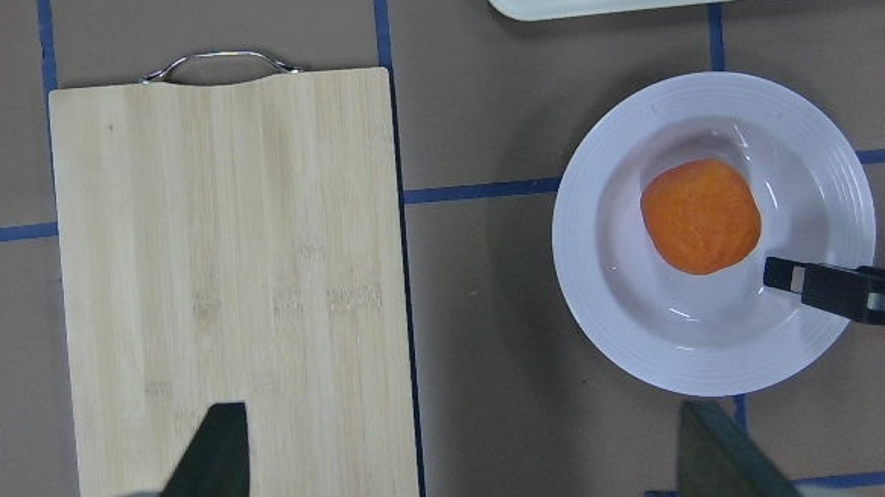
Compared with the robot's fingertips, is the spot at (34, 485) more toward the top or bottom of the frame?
bottom

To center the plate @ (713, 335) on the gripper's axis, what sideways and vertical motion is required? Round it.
21 centimetres right, then 10 centimetres down

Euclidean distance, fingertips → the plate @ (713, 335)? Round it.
40 centimetres

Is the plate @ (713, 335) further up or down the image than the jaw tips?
up

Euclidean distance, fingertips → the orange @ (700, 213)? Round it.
34 centimetres

